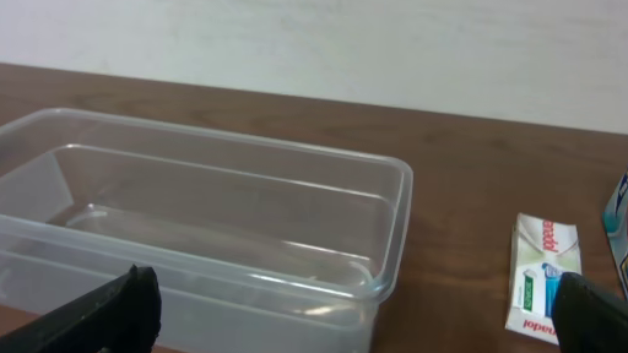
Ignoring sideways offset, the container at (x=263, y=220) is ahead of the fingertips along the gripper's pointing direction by 22.1 centimeters.
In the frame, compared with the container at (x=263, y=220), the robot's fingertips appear lower.
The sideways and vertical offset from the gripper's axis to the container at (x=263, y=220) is 8.2 centimeters to the left and 12.4 centimeters down.
